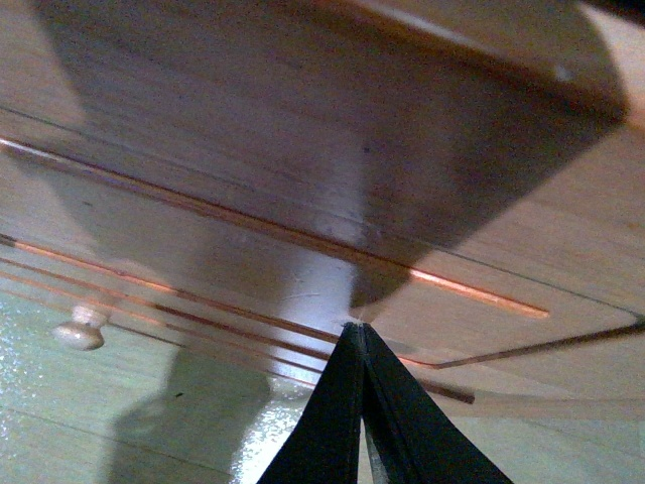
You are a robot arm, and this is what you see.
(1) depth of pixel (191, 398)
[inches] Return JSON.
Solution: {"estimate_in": 16.6}
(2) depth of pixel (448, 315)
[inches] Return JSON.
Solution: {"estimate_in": 3.4}
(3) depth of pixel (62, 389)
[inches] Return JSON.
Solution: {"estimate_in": 15.8}
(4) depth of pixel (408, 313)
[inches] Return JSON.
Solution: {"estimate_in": 3.6}
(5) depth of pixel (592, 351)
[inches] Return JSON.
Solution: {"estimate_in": 3.3}
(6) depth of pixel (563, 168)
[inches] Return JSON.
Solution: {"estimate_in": 1.8}
